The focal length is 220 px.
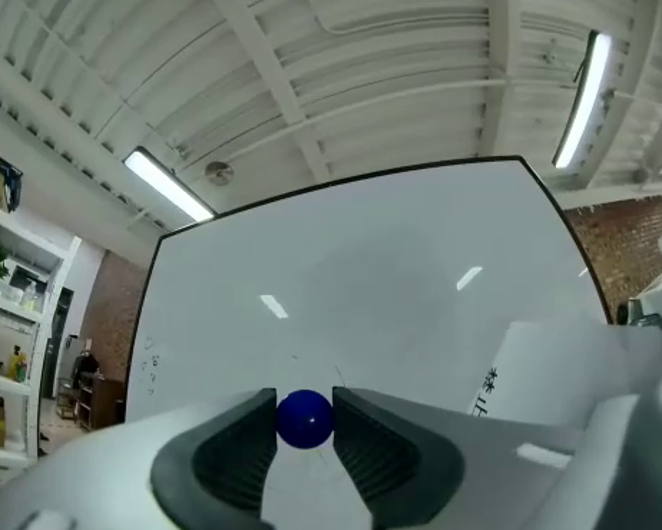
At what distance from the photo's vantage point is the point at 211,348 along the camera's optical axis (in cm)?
39.8

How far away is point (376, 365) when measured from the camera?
1.084ft

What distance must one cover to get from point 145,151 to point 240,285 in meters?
1.321

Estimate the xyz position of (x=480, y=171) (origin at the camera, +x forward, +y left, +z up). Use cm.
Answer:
(47.4, -37.4, 23.5)

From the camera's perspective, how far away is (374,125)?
1515 mm

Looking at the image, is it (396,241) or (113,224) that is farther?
(113,224)

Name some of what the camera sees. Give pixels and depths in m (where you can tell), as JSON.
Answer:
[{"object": "paper", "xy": [548, 370]}, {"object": "small blue ball-shaped magnet", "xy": [307, 418], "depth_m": 0.083}]

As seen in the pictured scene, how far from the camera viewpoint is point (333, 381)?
33.0 centimetres

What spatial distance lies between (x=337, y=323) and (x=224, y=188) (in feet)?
6.384

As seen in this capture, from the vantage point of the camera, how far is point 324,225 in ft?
1.585

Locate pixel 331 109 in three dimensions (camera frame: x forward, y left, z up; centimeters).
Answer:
(137.8, -3.0, 110.7)

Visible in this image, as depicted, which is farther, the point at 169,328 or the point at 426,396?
the point at 169,328

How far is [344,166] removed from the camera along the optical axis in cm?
185.4

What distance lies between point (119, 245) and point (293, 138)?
6.865 feet

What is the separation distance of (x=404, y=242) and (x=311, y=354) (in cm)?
27.7

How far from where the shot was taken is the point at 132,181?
4.682ft

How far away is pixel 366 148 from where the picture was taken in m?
1.694

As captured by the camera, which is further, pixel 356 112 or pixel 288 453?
pixel 356 112
